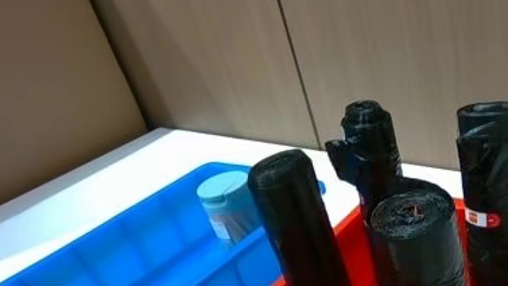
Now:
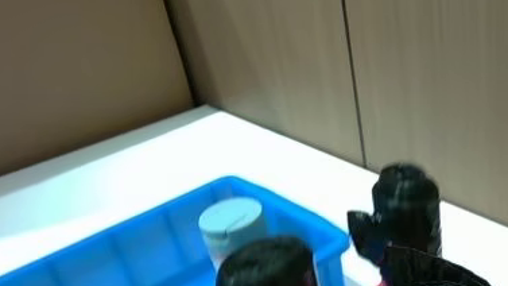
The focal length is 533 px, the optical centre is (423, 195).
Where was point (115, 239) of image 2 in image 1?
[123, 223]
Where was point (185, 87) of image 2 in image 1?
[137, 113]
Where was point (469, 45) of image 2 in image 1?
[393, 23]
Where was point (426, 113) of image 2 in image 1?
[367, 88]
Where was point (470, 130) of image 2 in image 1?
[406, 93]
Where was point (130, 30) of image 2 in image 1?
[80, 65]
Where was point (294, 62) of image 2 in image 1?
[243, 68]
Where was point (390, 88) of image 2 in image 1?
[332, 73]
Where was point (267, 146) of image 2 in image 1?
[228, 149]
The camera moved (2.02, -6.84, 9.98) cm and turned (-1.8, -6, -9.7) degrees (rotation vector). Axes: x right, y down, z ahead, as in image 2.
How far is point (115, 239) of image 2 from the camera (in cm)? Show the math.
Match in image 1: (123, 223)
Lens distortion: small
Corrected for the turn = (123, 223) rotated by (1.8, 6, 9.7) degrees = (193, 162)
Shift in x = 193 - 115 = 78 px
Pixels from centre = 193 - 423 = -230 px
Depth = (focal length × move right - pixels from centre × move ahead) / shift = (533 × 2.02 - (-230) × 9.98) / 78 = (1076.66 - (-2295.4)) / 78 = 3372.06 / 78 = 43.2 cm
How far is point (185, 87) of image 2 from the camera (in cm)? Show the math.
Match in image 1: (137, 113)
Lens distortion: small
Corrected for the turn = (137, 113) rotated by (1.8, 6, 9.7) degrees = (222, 59)
Shift in x = 222 - 185 = 37 px
Pixels from centre = 222 - 423 = -201 px
Depth = (focal length × move right - pixels from centre × move ahead) / shift = (533 × 2.02 - (-201) × 9.98) / 37 = (1076.66 - (-2005.98)) / 37 = 3082.64 / 37 = 83.3 cm
